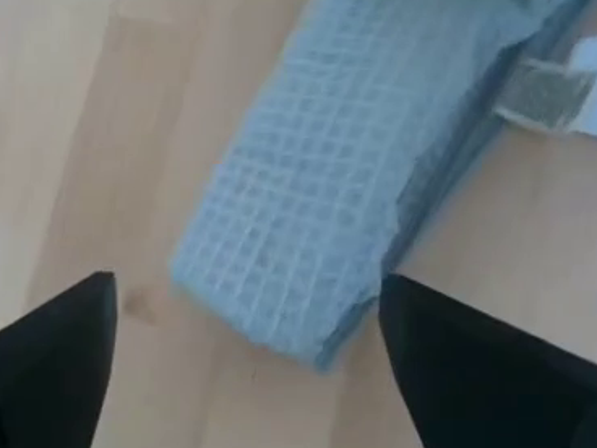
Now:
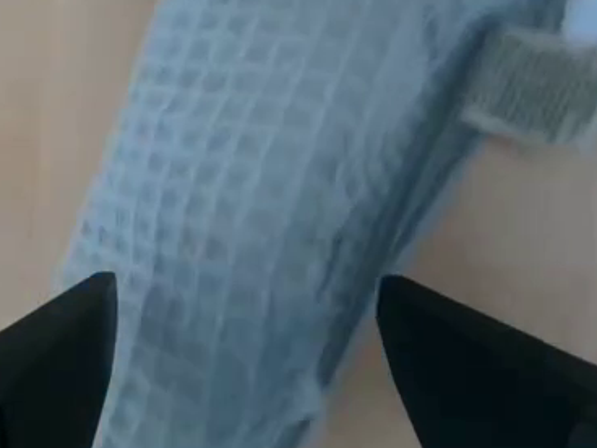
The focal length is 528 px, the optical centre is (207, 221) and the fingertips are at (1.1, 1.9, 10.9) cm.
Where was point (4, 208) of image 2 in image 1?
[136, 189]
